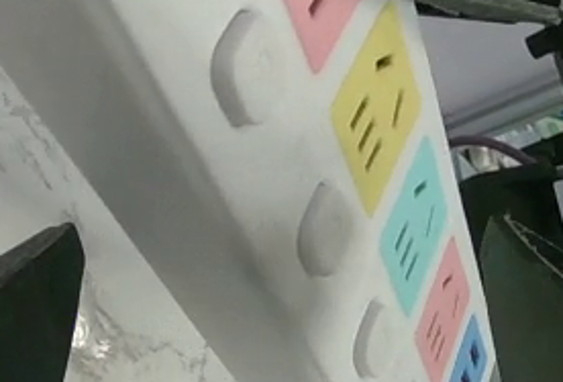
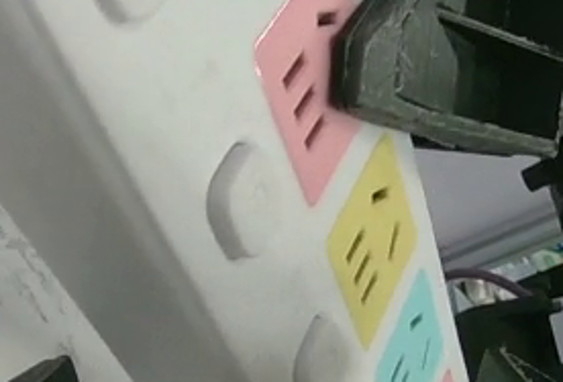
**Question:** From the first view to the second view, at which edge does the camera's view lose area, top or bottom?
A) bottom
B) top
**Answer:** A

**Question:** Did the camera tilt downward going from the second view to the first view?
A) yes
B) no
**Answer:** A

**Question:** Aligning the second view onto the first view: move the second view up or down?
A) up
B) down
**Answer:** A

